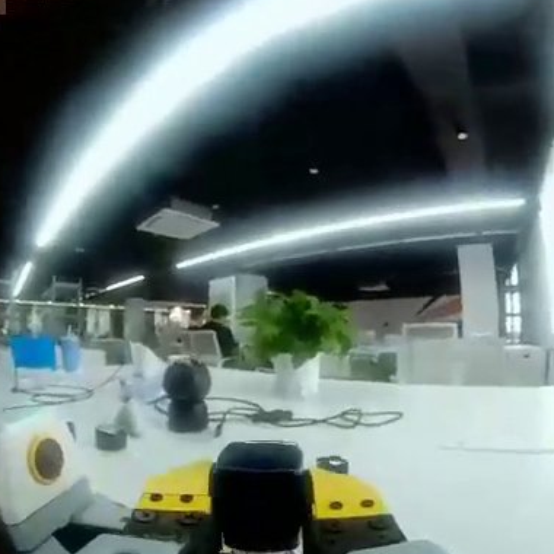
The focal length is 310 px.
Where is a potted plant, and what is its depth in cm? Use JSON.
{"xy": [293, 325], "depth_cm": 85.0}
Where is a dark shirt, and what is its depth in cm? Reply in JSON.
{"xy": [222, 340], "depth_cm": 361.8}
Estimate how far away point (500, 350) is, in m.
1.111
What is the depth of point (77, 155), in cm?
219.1
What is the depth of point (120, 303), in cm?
497.5
